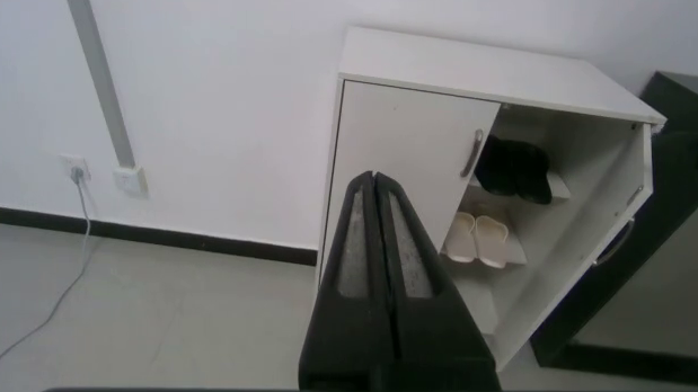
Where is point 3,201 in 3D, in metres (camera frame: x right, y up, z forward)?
(-1.022, -0.015, 1.061)

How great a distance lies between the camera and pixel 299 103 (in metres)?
0.823

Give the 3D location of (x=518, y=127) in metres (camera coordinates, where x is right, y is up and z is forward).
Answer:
(0.381, 0.154, 0.838)

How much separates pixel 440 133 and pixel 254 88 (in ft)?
1.469

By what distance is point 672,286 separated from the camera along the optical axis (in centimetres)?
76.5

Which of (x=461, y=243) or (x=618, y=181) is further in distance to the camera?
(x=461, y=243)

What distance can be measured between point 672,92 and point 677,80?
0.031 m

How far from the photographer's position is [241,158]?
92.0 cm

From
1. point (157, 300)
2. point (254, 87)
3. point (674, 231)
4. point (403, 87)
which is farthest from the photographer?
point (157, 300)

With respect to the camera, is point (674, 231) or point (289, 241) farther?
point (289, 241)

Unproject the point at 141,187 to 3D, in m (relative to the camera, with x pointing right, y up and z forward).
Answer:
(-0.556, 0.023, 0.971)

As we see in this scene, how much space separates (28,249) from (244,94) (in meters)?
0.845

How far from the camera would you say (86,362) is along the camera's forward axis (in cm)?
85.6

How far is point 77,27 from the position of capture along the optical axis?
726mm

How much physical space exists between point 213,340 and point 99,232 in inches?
20.55

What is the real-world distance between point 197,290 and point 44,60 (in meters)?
0.657

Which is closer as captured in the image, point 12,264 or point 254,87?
point 254,87

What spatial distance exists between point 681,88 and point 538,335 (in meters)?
0.650

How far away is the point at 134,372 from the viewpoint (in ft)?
2.792

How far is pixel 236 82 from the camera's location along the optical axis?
0.800 meters

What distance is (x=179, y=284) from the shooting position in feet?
3.400

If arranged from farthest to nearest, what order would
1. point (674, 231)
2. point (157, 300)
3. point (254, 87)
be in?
point (157, 300) → point (254, 87) → point (674, 231)

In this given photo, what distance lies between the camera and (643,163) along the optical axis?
0.541 m
